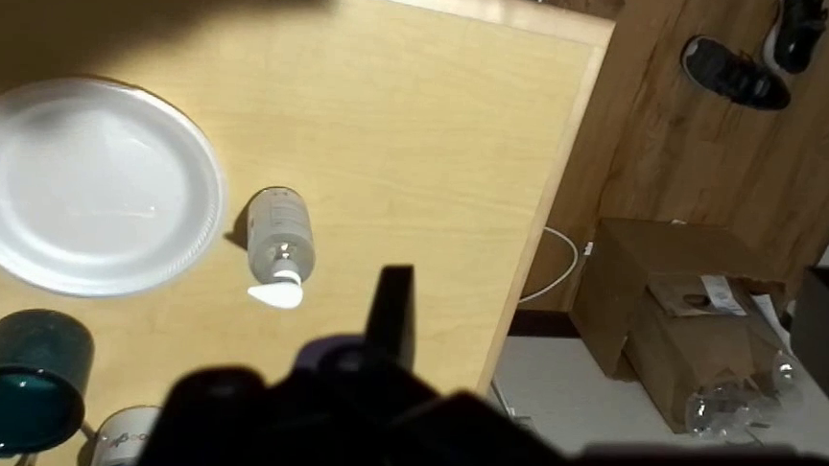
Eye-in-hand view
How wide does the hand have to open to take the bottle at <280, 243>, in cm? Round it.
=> ~6 centimetres
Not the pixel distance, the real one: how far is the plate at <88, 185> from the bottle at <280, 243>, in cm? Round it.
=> ~19 centimetres
